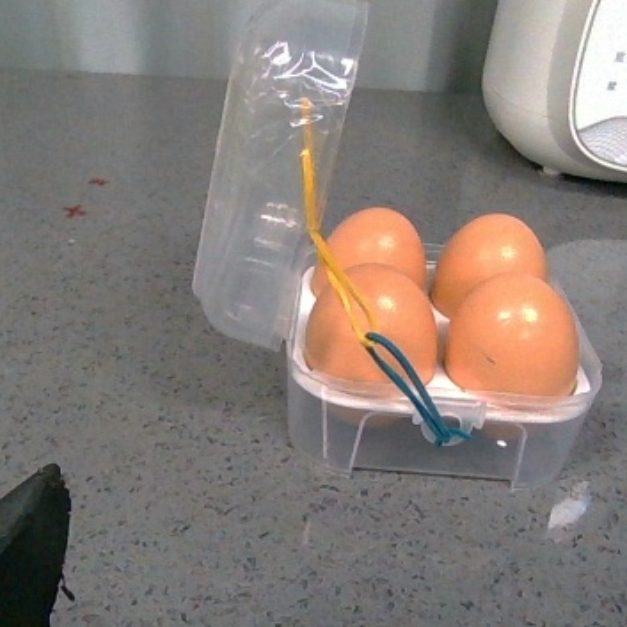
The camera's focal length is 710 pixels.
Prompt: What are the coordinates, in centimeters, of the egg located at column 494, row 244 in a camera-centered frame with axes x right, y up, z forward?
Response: 7.2, 3.6, 25.5

